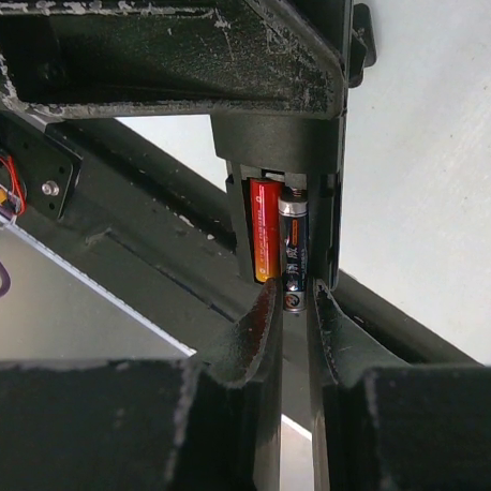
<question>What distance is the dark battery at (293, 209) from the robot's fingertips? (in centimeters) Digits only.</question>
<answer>3.2</answer>
